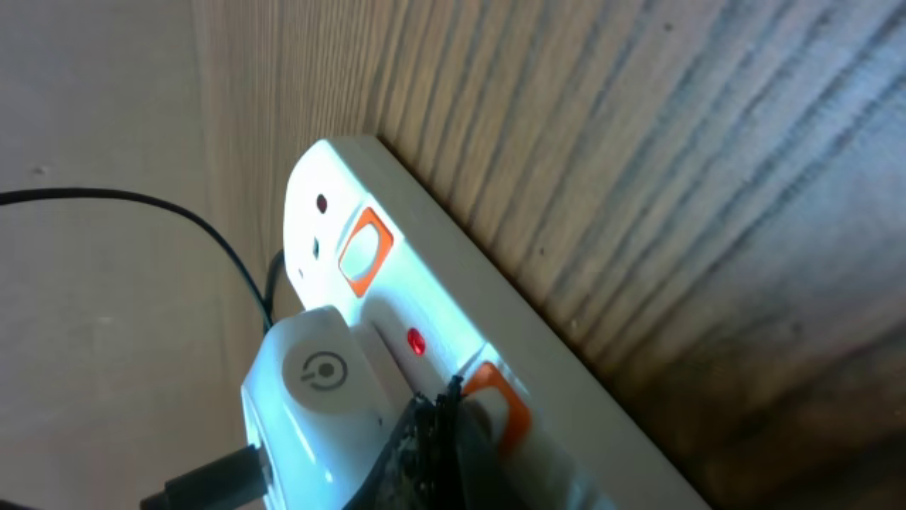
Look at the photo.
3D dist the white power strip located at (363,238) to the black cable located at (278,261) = 18.3 centimetres
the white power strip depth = 12.6 centimetres
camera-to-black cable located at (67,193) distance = 36.9 centimetres
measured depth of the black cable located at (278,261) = 28.8 centimetres
